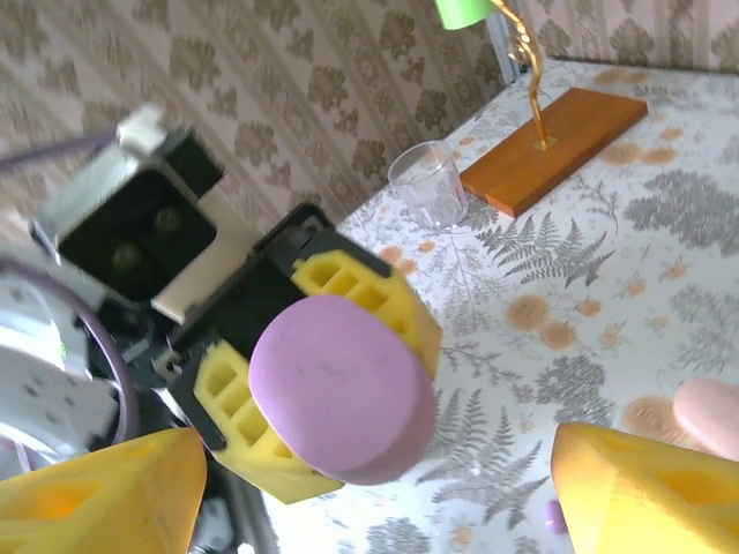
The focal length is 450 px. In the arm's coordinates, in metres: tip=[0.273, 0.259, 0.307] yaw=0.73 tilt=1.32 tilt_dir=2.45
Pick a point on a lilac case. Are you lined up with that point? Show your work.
Lilac case: at (343, 387)
Spot straight below the gripper: below the picture
Gap right in the picture ≈ -0.012 m
Gap up in the picture ≈ 0.021 m
Picture right, in the arm's axes = (cos(yaw), sin(yaw)) = (cos(0.73), sin(0.73)) = (0.745, 0.667)
Picture up, in the arm's axes = (-sin(yaw), cos(yaw)) = (-0.667, 0.745)
Move = gap right * picture right + gap up * picture up = -0.012 * (0.745, 0.667) + 0.021 * (-0.667, 0.745) = (-0.023, 0.008) m
Goal = tip + move = (0.273, 0.259) + (-0.023, 0.008) = (0.250, 0.267) m
Distance to move = sqrt((-0.023)^2 + 0.008^2) = 0.024 m
Lined up (within 0.02 m)? 0.024 >= 0.02, so no
